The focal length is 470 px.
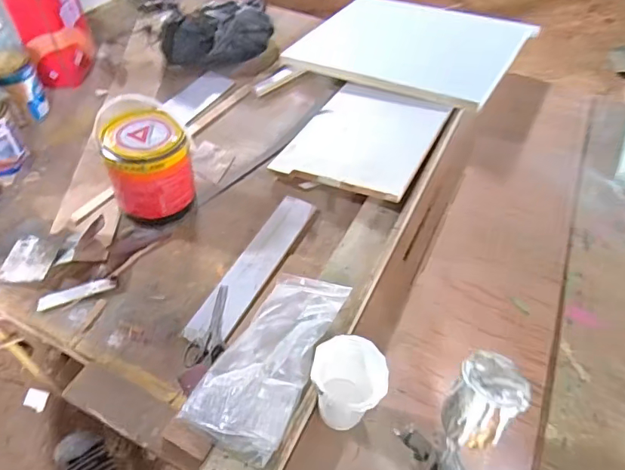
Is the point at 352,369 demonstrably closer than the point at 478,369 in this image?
No

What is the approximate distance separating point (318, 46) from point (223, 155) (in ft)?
1.593

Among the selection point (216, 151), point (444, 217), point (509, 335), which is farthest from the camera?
point (216, 151)

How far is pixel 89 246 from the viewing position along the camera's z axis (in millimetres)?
825

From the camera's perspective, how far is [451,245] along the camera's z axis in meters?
0.880

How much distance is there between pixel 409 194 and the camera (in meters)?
0.898

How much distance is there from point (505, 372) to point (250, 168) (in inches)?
25.54

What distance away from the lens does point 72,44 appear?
1120 mm

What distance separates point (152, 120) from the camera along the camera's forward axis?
0.835 meters

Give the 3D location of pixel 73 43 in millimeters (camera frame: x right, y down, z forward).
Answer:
(-584, -467, 1126)

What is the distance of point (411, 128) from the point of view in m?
1.007

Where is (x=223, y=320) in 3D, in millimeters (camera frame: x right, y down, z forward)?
(-143, 137, 747)

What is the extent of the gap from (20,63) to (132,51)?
0.334 meters

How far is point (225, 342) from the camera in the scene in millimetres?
724

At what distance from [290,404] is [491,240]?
19.60 inches

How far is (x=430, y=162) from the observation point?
0.978 metres

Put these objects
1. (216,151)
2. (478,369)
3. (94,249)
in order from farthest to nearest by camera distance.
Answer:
(216,151) > (94,249) > (478,369)

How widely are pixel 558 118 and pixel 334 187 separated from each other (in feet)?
2.039

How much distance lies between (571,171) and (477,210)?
0.269 metres

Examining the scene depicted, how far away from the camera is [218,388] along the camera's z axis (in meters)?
0.635

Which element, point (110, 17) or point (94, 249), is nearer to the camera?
point (94, 249)

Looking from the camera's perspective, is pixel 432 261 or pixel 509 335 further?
pixel 432 261

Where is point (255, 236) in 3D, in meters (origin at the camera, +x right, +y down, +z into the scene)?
(-0.107, 0.002, 0.878)
